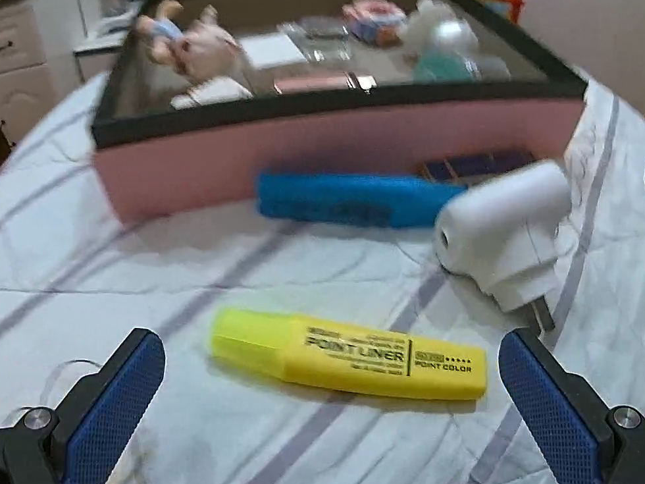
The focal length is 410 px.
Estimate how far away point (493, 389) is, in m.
0.138
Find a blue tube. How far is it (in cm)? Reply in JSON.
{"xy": [339, 199], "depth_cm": 18.5}
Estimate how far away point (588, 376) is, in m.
0.139
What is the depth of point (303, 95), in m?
0.170
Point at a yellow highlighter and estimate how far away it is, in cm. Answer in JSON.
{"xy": [306, 350], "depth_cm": 13.4}
